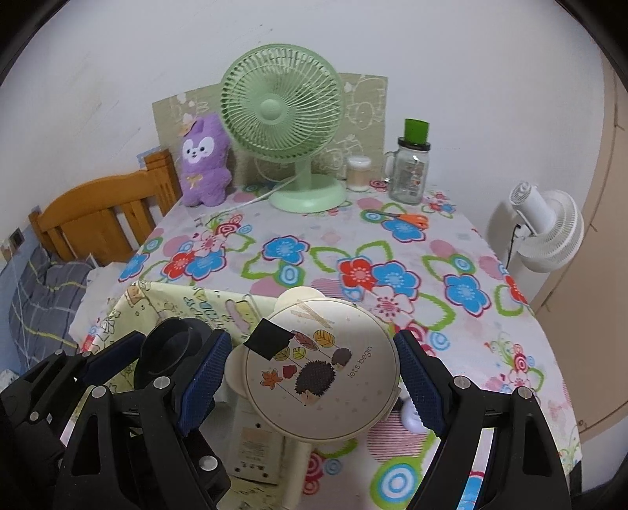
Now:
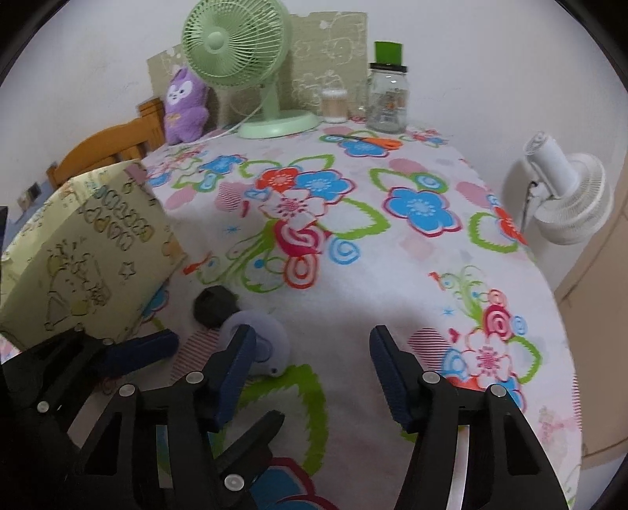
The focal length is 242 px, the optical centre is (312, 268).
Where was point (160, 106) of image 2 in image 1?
[170, 159]
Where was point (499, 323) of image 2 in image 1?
[521, 363]
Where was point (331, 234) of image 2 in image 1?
[427, 329]
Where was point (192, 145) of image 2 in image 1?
[220, 212]
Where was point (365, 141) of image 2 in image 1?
[400, 219]
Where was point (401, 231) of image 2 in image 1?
[462, 317]
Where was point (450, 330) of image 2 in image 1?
[500, 374]
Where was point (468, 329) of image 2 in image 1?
[508, 371]
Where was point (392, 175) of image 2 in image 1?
[438, 262]
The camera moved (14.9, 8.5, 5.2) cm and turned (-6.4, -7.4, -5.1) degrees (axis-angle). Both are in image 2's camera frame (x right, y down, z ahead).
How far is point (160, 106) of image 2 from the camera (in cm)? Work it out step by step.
In image 1: (170, 159)
Lens distortion: too large to triangulate
Estimated depth ≈ 47.2 cm
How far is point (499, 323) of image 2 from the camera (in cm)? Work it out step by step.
In image 1: (521, 363)
Lens distortion: too large to triangulate
Estimated depth ≈ 12.9 cm
